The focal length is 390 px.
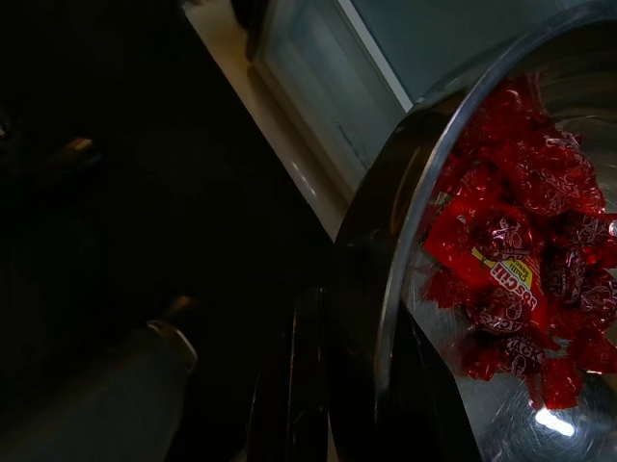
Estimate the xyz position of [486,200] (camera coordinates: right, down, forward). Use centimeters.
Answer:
(6.2, -0.9, 13.6)

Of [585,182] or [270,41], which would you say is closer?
[585,182]

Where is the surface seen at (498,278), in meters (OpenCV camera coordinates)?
(0.069, 0.019, 0.142)

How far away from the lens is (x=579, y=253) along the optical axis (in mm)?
146

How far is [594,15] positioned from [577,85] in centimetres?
4.4

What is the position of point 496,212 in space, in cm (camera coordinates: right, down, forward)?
(6.5, -0.5, 13.5)

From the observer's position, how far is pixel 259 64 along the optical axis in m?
0.668

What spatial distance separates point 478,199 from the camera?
5.32 inches

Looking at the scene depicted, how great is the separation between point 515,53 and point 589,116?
0.083 meters

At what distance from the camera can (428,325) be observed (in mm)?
129

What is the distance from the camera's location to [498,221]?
0.133 metres

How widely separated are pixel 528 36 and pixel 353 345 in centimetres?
7.0

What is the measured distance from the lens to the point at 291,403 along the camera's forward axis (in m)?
0.064

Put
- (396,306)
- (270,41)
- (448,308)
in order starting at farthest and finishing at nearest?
(270,41), (448,308), (396,306)

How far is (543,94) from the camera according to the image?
12.3 cm

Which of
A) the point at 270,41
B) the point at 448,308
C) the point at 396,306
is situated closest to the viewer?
the point at 396,306

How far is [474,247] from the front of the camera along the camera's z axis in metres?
0.137

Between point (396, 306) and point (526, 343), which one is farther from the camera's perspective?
point (526, 343)

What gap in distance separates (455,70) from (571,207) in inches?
3.39

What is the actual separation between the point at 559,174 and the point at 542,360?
0.068 metres

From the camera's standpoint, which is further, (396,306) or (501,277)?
(501,277)

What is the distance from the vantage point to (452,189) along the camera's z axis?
0.131 metres
